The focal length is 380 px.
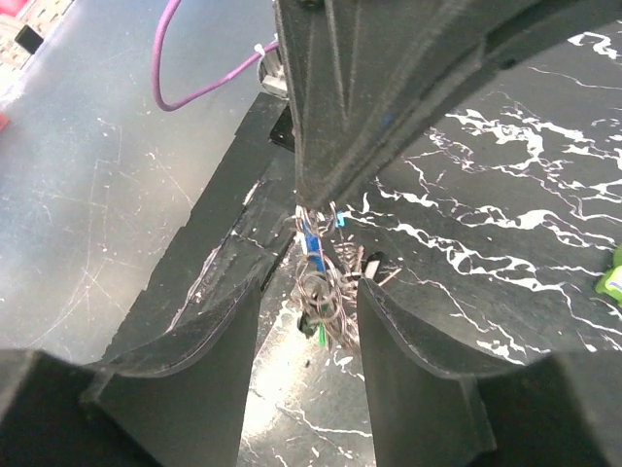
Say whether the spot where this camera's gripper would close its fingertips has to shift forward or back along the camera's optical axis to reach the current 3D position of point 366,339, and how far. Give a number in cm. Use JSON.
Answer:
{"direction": "back", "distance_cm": 2.6}

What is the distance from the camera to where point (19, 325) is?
435mm

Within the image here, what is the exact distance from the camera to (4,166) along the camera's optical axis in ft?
1.684

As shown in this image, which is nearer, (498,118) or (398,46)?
(398,46)

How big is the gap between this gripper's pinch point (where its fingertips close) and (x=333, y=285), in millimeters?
21

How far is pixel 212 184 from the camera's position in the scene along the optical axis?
43.9cm

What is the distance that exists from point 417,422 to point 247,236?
36.0 cm

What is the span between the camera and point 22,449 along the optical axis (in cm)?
3.3

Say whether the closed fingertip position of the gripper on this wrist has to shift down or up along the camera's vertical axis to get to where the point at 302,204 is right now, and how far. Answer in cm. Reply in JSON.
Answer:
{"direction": "up", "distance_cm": 3.2}

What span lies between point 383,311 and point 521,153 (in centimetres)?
35.2

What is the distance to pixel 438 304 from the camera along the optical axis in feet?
1.164

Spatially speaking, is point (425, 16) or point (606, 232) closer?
point (425, 16)

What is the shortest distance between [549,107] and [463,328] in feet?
0.808

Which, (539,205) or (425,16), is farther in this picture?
(539,205)

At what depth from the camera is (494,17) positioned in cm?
9.3

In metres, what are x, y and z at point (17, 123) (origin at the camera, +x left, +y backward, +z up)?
(0.416, -0.533, 0.162)

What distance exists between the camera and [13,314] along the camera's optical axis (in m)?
0.441

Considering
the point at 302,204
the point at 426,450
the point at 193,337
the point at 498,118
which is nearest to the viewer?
the point at 426,450

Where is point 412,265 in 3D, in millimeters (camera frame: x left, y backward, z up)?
(-98, -370, -27)

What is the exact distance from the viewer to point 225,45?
1.640 feet

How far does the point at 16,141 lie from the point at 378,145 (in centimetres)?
59.6

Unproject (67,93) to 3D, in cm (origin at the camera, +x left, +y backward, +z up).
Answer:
(34.4, -53.1, 20.2)

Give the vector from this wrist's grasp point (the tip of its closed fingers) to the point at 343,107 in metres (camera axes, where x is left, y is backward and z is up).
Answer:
(-0.012, 0.023, 0.063)

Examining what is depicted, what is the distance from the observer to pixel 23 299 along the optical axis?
444 mm

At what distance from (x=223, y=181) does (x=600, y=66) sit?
42.0 cm

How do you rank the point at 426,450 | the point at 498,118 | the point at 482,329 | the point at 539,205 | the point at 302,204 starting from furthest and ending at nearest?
the point at 498,118 > the point at 539,205 > the point at 482,329 > the point at 302,204 > the point at 426,450

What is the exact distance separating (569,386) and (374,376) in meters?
0.083
